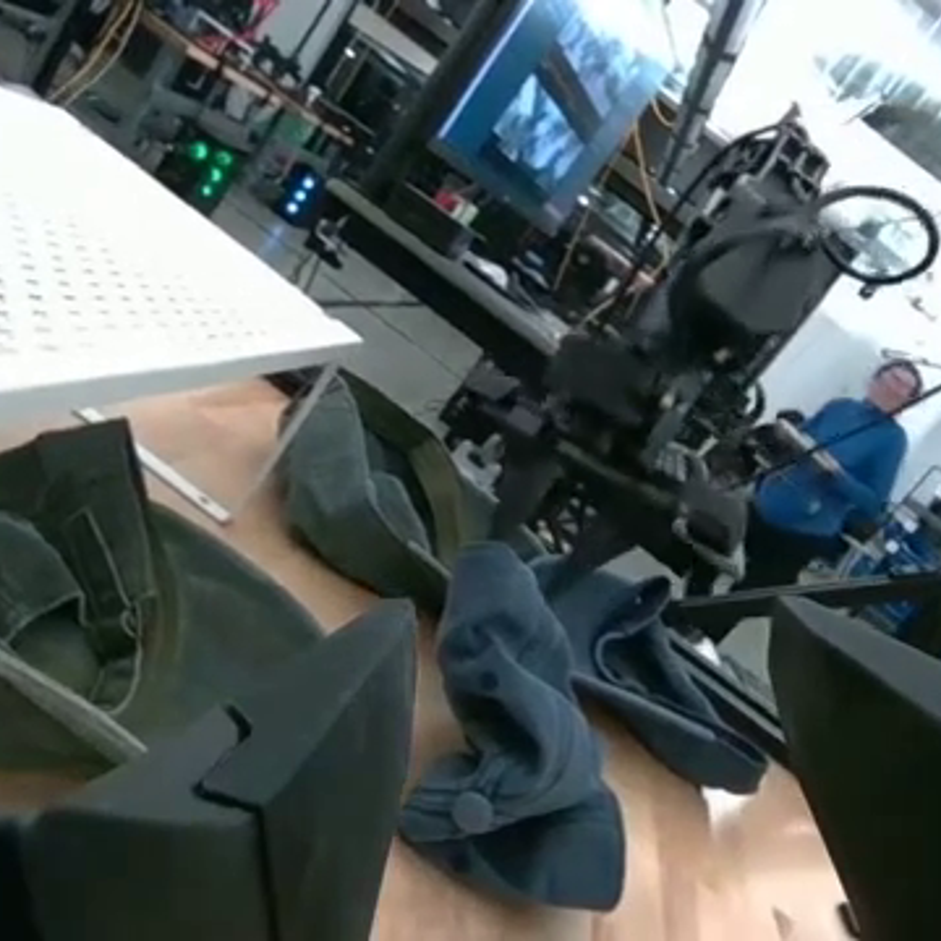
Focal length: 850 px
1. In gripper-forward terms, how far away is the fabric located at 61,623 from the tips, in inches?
7 in
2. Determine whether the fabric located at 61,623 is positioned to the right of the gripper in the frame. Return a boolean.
false
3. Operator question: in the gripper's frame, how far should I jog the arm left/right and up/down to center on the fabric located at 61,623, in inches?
left 7 in, then down 4 in
